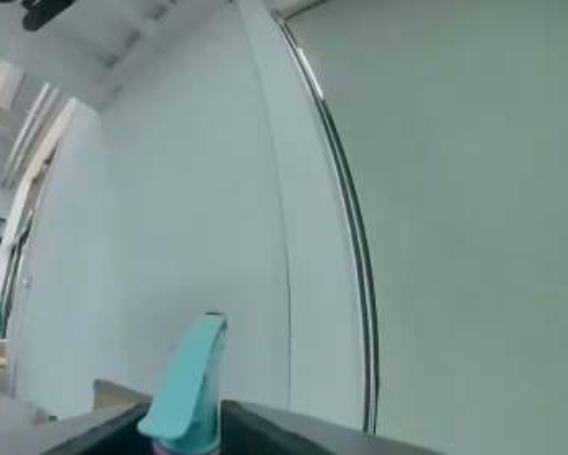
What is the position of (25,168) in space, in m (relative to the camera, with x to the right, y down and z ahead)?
(-4.577, -1.442, 2.963)

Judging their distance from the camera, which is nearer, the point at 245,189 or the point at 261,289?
the point at 261,289

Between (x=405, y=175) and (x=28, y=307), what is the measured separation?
1932 mm

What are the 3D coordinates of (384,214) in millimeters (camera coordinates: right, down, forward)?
(187, -27, 486)

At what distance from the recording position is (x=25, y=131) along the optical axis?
8.269 ft

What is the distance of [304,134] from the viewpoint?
56.8 centimetres

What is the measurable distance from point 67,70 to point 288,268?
1.691 m

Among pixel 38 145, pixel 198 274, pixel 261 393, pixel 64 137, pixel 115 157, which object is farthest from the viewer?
pixel 38 145

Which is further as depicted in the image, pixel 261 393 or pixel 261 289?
pixel 261 289

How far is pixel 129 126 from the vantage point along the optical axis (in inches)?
39.58

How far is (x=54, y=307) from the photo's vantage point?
0.770 meters

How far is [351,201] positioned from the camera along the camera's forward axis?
0.501 m

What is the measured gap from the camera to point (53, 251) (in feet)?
3.204

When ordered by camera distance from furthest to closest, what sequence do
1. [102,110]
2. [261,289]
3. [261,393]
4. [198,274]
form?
[102,110]
[198,274]
[261,289]
[261,393]

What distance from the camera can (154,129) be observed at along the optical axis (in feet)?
2.896

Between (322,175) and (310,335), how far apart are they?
301 millimetres

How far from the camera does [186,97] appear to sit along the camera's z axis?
2.829 feet

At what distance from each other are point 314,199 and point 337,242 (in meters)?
0.094

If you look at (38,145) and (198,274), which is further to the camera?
(38,145)

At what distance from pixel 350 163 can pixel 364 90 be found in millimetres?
234

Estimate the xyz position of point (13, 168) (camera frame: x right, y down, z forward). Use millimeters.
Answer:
(-4861, -1499, 2871)

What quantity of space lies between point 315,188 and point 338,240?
0.115 meters

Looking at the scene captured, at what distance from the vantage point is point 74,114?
1.878 m
